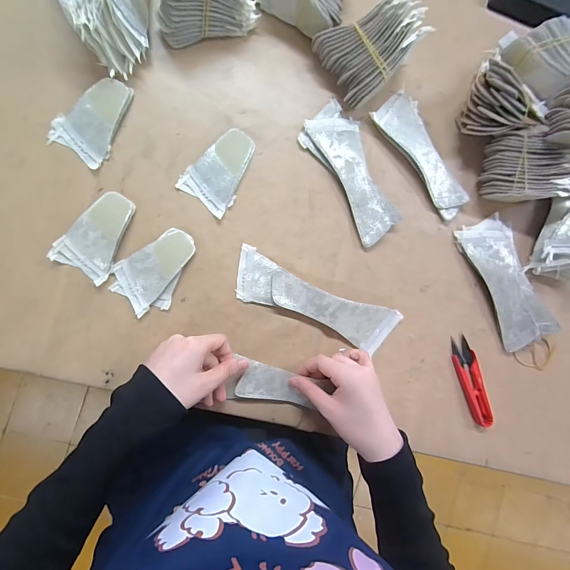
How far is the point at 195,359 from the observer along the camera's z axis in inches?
12.61

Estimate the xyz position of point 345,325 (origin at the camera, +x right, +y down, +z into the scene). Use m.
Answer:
(0.071, 0.049, 0.399)

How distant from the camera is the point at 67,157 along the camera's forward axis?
0.35 metres

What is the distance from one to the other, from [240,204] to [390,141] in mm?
204

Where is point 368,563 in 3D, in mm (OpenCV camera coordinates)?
(58, 195, 229)

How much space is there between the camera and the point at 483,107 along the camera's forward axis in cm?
41.6

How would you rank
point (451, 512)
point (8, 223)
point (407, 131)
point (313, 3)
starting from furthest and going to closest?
point (451, 512)
point (407, 131)
point (313, 3)
point (8, 223)

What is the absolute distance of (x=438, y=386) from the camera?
43.2 cm

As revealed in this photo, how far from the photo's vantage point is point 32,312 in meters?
0.33

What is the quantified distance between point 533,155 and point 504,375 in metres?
0.28

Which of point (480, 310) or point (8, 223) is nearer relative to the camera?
point (8, 223)

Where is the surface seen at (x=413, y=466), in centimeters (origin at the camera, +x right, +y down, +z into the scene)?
(12.9, 18.6, 34.1)

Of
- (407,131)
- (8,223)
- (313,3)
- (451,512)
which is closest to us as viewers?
(8,223)

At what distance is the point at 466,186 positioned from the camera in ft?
1.50

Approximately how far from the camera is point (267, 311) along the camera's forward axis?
0.39 meters

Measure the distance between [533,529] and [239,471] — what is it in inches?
62.92

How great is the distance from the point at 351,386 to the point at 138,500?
0.25 meters

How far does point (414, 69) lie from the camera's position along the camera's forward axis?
1.474ft

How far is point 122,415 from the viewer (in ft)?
0.93

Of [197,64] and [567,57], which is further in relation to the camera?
[567,57]

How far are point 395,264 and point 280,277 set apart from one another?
15.4 centimetres

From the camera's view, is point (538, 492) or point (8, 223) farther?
point (538, 492)

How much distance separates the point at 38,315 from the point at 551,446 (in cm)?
64.8
